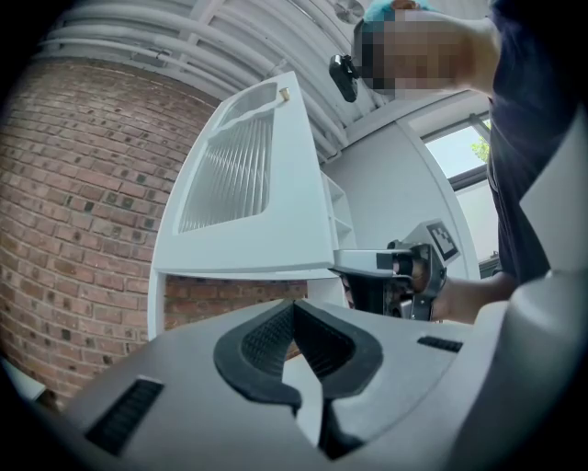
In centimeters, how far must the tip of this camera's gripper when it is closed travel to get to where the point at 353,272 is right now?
7.4

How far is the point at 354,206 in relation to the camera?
4.366 ft

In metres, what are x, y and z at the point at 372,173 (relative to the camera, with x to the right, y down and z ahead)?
(0.806, -0.620, 1.237)

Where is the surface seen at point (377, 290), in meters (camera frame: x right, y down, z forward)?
(0.118, 0.080, 0.171)

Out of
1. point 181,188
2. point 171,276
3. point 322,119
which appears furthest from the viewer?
point 322,119

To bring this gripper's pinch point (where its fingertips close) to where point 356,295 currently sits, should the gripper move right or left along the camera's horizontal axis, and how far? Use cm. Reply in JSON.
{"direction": "right", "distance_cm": 8.3}

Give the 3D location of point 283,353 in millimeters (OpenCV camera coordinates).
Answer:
(-8, 92, 86)

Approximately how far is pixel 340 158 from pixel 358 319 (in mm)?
1871

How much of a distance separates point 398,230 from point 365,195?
47.2 cm

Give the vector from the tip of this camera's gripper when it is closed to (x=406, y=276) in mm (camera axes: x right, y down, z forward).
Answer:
(130, -2, 28)

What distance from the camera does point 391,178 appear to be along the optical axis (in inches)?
43.03

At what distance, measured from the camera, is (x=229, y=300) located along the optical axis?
0.55 metres

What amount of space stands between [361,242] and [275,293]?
911 mm

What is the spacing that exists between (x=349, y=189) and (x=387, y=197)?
1.359 feet

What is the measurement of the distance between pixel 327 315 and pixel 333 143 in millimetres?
1685

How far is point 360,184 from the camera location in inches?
51.91

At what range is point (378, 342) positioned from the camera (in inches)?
1.91

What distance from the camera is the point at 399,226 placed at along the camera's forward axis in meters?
0.99

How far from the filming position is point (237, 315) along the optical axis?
7.9 cm

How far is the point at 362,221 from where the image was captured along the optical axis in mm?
1240

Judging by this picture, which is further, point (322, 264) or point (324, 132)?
point (324, 132)

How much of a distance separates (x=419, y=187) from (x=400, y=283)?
1283mm

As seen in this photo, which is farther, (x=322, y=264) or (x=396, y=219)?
(x=396, y=219)

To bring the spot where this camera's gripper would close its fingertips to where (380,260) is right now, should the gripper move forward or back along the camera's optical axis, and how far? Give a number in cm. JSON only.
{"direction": "forward", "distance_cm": 3.3}

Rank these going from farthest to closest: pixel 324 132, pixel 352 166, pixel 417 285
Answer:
pixel 352 166 → pixel 324 132 → pixel 417 285

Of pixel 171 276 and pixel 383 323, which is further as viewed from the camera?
pixel 171 276

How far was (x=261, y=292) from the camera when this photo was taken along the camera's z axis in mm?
670
